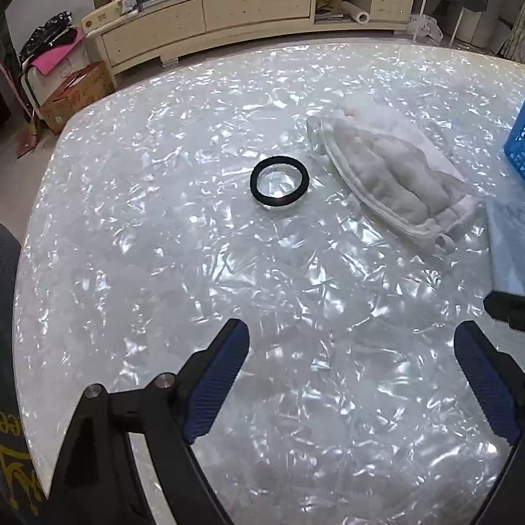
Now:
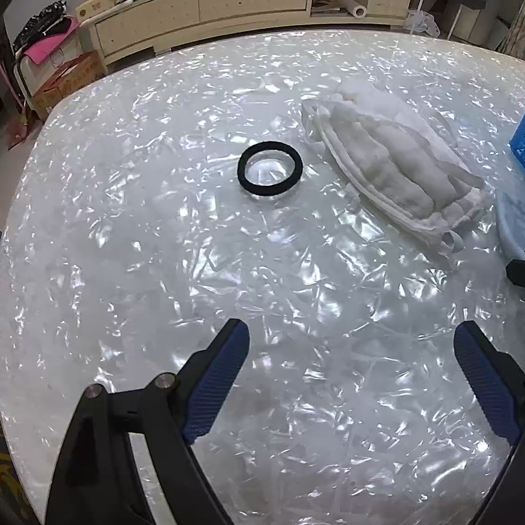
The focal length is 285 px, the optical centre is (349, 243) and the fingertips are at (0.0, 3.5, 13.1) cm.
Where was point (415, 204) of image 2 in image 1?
[410, 211]
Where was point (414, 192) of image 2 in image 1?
[410, 200]
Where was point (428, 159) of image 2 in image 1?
[422, 170]
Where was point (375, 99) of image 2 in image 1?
[374, 113]
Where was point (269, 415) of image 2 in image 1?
[280, 400]
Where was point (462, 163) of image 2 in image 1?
[456, 171]
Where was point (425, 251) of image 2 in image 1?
[421, 253]
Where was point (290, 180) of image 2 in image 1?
[298, 191]
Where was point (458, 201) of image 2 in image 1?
[451, 208]
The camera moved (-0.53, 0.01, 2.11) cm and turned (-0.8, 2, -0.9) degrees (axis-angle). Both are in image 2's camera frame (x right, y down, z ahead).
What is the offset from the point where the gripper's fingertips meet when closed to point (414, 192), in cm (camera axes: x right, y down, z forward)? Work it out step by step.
Same point in image 1: (410, 200)
Lens distortion: small
Corrected for the turn = (410, 200) rotated by (0.8, -2, 0.9) degrees = (400, 197)
Disparity in x = 400 - 414 = -14 px
Pixels from centre = 400 - 349 = 51 px
Depth = (focal length * move right - pixels from centre * move ahead) / disparity = (285 * (-0.53) - 51 * 2.11) / (-14) = (-151.05 - 107.61) / (-14) = -258.66 / (-14) = 18.5 cm
Right of the camera ≈ 4.4 cm
Down from the camera ≈ -3.4 cm
Offset = (right, down, depth) - fingertips = (4.4, -3.4, 18.5) - (0.0, 3.5, 13.1) = (4.4, -6.9, 5.4) cm
If I closed now, would that point be between the fingertips? no
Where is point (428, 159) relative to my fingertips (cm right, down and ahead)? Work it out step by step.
Same point in image 1: (422, 170)
Lens distortion: small
Corrected for the turn = (422, 170) rotated by (0.8, -2, 0.9) degrees = (413, 167)
Disparity in x = 413 - 428 = -15 px
Pixels from centre = 413 - 349 = 64 px
Depth = (focal length * move right - pixels from centre * move ahead) / disparity = (285 * (-0.53) - 64 * 2.11) / (-15) = (-151.05 - 135.04) / (-15) = -286.09 / (-15) = 19.1 cm
Right of the camera ≈ 5.6 cm
Down from the camera ≈ -5.9 cm
Offset = (right, down, depth) - fingertips = (5.6, -5.9, 19.1) - (0.0, 3.5, 13.1) = (5.6, -9.4, 6.0) cm
If I closed now, would that point be between the fingertips? no
